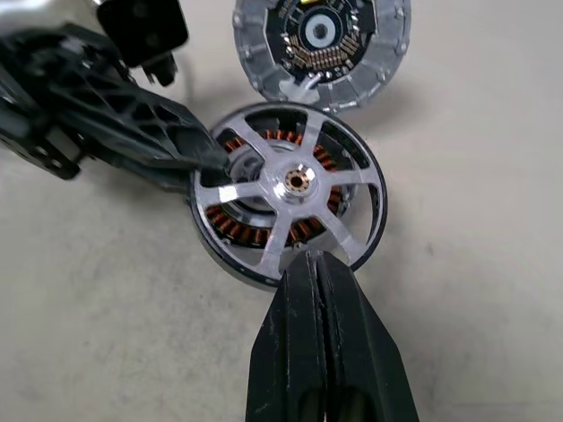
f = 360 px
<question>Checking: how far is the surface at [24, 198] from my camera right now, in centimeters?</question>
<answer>19.5 cm</answer>
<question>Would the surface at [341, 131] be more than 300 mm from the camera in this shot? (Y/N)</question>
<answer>N</answer>
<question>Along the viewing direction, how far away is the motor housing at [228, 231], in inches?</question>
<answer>5.6 in</answer>
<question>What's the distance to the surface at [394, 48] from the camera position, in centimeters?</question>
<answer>17.2 cm</answer>
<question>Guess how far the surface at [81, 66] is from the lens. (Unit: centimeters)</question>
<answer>13.7 cm</answer>
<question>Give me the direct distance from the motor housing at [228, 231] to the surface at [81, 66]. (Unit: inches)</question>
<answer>3.5 in</answer>
